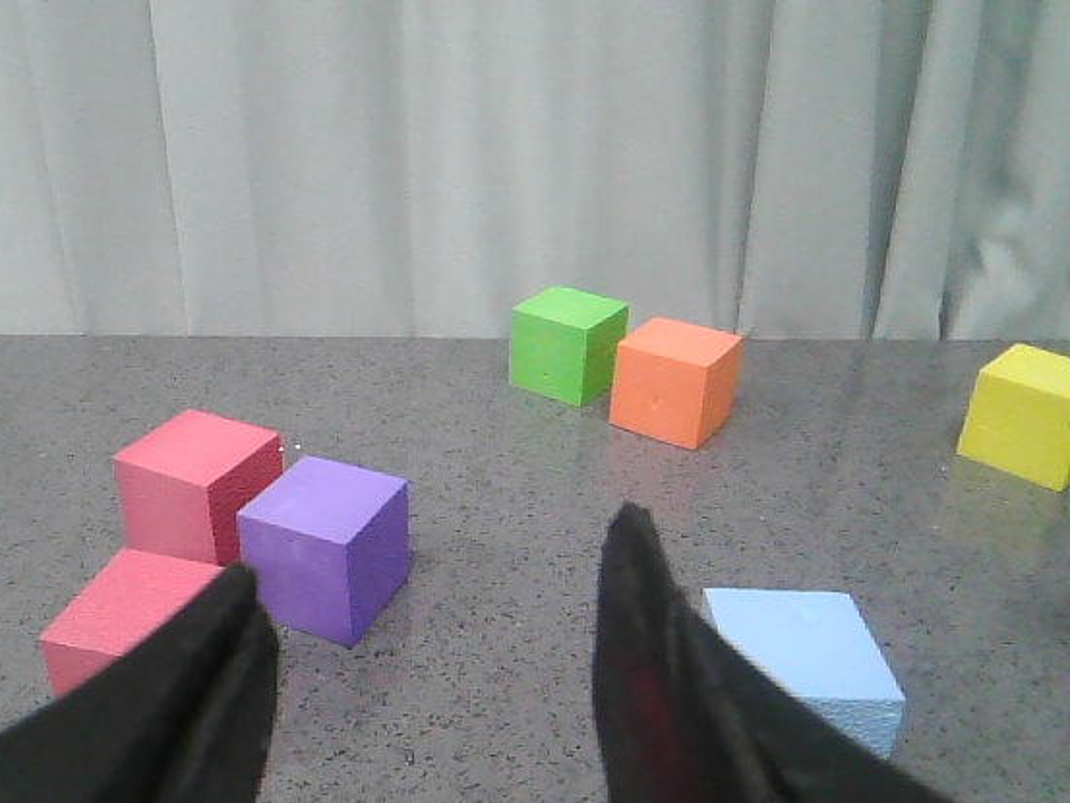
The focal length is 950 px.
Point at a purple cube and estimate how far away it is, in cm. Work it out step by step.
Pixel: (324, 533)
Opposite edges: (300, 629), (343, 464)
Apparent size = √((343 − 300)² + (629 − 464)²) = 171 px
True size ≈ 8.3 cm
Depth = focal length × true size / apparent size = 950 × 8.3 / 171 = 46.1 cm
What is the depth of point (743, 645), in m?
0.367
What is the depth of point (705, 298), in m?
0.760
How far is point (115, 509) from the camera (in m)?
0.555
